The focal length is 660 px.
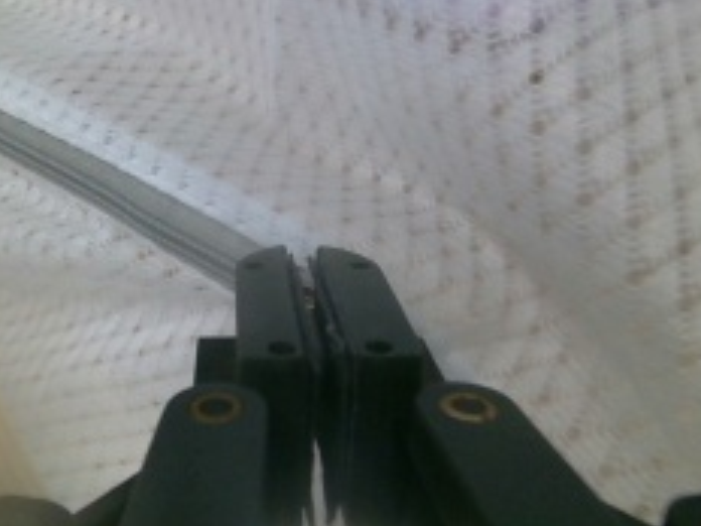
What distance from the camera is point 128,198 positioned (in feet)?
0.403

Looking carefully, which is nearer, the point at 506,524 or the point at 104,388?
the point at 506,524

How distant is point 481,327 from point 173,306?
0.065 metres

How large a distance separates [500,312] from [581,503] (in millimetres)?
72

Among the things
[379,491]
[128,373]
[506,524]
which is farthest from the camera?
[128,373]

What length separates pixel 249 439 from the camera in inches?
2.43

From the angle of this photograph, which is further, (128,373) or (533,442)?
(128,373)

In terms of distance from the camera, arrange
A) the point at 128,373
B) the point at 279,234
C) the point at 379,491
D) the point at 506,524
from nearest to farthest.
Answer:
1. the point at 506,524
2. the point at 379,491
3. the point at 279,234
4. the point at 128,373

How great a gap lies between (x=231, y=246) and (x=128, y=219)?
25 millimetres

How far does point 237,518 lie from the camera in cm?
5.2

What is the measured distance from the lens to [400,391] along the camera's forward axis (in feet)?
0.245

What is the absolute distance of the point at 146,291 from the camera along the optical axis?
0.143 meters

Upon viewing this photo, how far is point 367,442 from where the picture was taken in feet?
0.248

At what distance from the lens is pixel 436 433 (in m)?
0.065

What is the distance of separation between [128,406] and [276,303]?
3.52 inches

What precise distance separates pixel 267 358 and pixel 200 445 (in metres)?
0.015

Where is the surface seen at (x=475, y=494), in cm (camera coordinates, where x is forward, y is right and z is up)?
(5.7, 1.0, -1.9)

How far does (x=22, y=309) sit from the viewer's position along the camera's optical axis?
173mm

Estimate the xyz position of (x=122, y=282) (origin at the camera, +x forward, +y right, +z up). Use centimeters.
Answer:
(14.3, -5.2, -0.4)

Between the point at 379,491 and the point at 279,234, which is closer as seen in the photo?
the point at 379,491

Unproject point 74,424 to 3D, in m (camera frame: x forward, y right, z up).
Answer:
(0.163, -0.072, -0.042)

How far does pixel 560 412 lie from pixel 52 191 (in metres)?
0.112

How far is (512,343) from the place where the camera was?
126 millimetres
